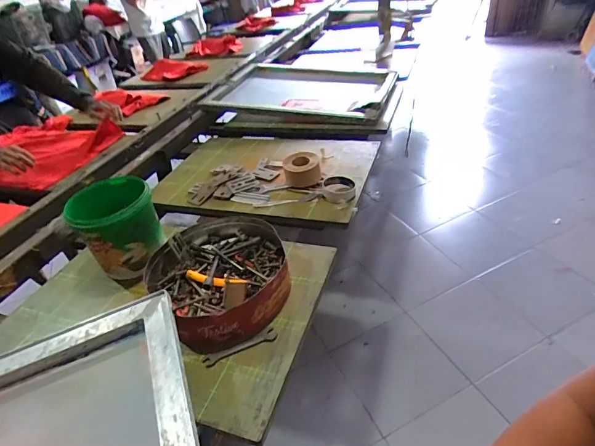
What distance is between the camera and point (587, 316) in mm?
1611

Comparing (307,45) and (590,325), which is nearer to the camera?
(590,325)

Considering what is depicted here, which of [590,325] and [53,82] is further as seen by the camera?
[590,325]

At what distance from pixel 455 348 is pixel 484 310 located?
0.247 m

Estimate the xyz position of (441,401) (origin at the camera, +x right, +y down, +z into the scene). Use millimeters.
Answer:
(528, 655, 1430)

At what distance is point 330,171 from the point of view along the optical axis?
1.079 metres

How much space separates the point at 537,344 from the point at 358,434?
2.640 feet

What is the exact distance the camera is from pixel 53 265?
1.943 meters

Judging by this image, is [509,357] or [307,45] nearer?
[509,357]

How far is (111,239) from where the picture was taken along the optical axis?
2.472 feet

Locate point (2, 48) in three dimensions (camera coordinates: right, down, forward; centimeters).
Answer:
(-103.5, -61.1, 136.7)

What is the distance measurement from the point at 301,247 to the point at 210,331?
25.6 cm

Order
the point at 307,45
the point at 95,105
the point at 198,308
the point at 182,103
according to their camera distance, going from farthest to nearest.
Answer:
the point at 307,45, the point at 182,103, the point at 95,105, the point at 198,308

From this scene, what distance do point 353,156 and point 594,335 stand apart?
131.4 centimetres

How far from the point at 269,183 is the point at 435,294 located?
1.233 metres

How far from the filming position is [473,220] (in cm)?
218.3

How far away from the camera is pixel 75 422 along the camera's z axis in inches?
20.25

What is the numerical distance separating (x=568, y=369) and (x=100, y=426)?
1.660 meters

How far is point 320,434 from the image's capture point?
135.3cm

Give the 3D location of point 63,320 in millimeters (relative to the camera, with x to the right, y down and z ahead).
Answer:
(-453, 189, 752)

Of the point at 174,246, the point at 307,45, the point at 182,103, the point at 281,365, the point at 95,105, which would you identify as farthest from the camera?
the point at 307,45

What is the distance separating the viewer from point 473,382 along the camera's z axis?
1.480 meters

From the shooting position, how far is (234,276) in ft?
2.438
